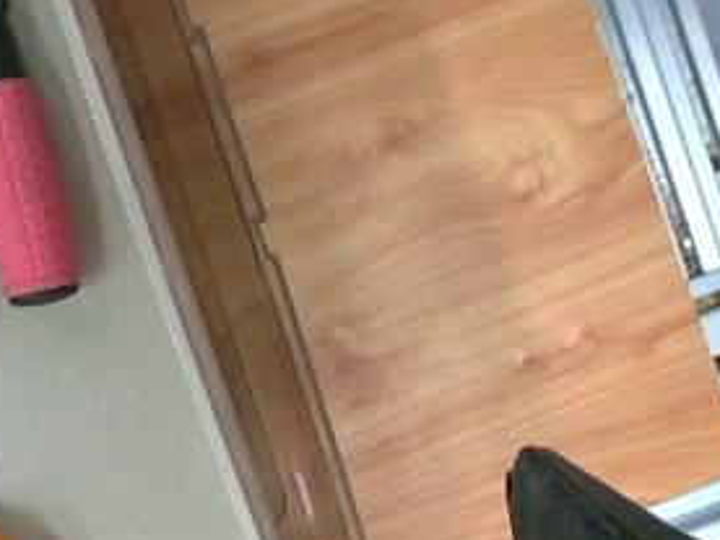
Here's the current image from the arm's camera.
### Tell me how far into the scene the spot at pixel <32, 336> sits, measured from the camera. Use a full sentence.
The estimated depth of the spot at pixel <32, 336> from the camera is 262 mm.

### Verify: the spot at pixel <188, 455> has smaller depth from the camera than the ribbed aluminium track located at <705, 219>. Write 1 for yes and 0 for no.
1

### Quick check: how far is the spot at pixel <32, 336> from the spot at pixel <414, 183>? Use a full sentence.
The spot at pixel <32, 336> and the spot at pixel <414, 183> sit about 237 mm from each other.

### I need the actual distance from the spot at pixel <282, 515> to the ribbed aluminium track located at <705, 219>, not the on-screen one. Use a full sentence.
A straight line from the spot at pixel <282, 515> to the ribbed aluminium track located at <705, 219> would be 248 mm long.

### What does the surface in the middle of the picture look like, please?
It is a flat, light-brown surface with a wood-grain pattern.

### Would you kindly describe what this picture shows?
The picture looks down on a wood-grain surface with a clear brownish strip and a grey panel holding a red-gripped object on the left, silvery metal rails on the right, and a dark object at the bottom edge.

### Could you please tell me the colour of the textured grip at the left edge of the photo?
The textured grip is pinkish red, with a black end.

